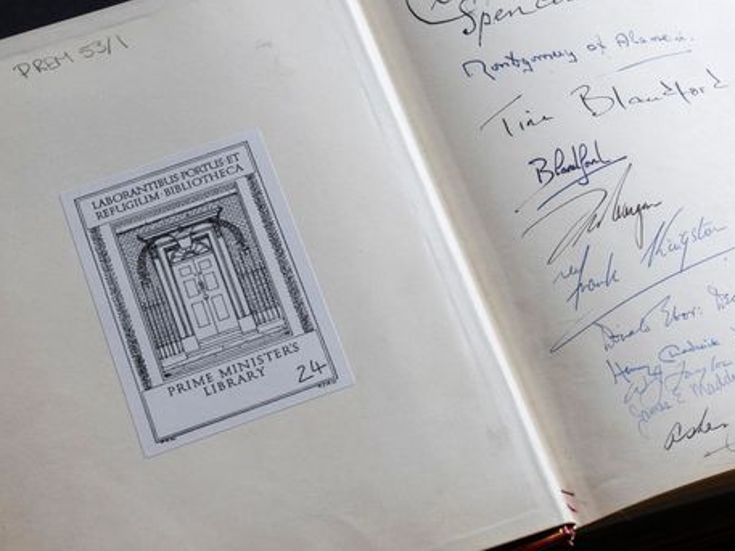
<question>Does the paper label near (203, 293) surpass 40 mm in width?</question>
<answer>Yes</answer>
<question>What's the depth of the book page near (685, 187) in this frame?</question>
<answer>Approximately 585 mm</answer>
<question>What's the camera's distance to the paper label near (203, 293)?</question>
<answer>Approximately 578 mm</answer>
